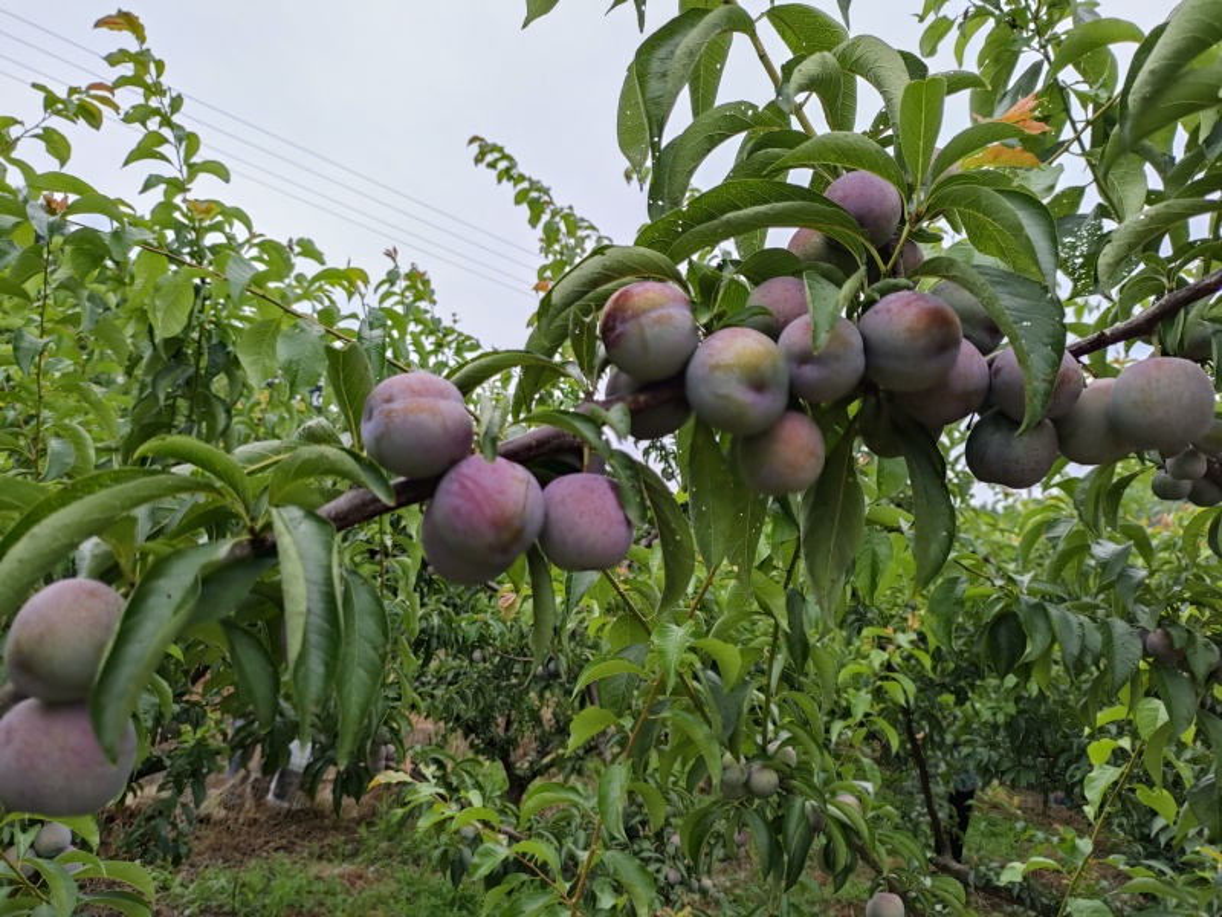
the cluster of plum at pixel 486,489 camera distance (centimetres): 41.4
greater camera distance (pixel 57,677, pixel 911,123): pixel 911,123
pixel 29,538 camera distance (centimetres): 35.3
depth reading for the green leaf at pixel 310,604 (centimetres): 37.3
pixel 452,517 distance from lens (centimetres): 41.1
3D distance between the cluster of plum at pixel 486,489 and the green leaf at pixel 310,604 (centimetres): 8.2
